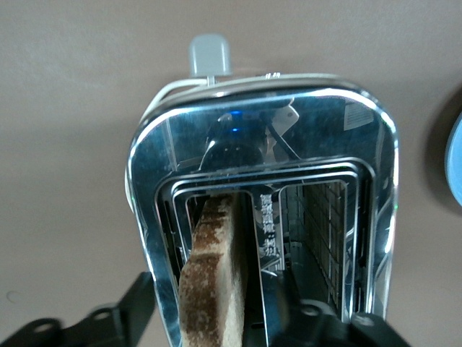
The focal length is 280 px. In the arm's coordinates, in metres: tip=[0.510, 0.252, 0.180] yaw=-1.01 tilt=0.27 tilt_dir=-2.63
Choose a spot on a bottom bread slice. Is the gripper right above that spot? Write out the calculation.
Bottom bread slice: at (214, 272)
Going straight down, the gripper lands at: (215, 282)
Offset right in the picture ≈ 0.001 m
Offset up in the picture ≈ 0.022 m
Picture right, in the arm's axes = (cos(yaw), sin(yaw)) = (cos(-1.01), sin(-1.01)) = (0.532, -0.847)
Picture up, in the arm's axes = (-sin(yaw), cos(yaw)) = (0.847, 0.532)
Move = offset right * picture right + offset up * picture up = 0.001 * (0.532, -0.847) + 0.022 * (0.847, 0.532) = (0.019, 0.011) m
Goal = tip + move = (0.510, 0.252) + (0.019, 0.011) = (0.529, 0.263) m
Distance to move = sqrt(0.019^2 + 0.011^2) = 0.022 m
Lined up (within 0.02 m)? 0.022 >= 0.02, so no
